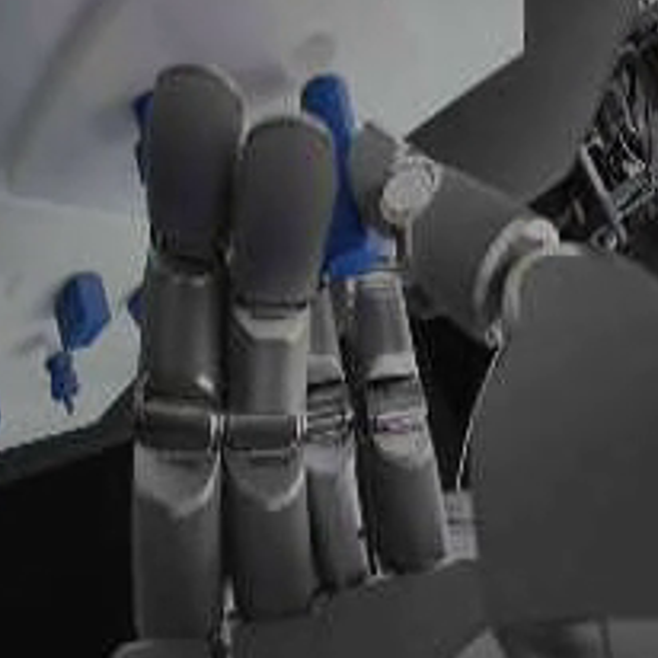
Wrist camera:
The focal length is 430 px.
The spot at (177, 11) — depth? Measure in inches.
3.8 in

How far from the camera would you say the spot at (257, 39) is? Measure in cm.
11.9 cm

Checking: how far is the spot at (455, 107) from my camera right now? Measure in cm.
22.4 cm

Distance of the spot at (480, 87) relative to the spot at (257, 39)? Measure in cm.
14.9 cm

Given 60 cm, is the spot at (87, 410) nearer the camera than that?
yes

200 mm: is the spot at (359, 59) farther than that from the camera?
no

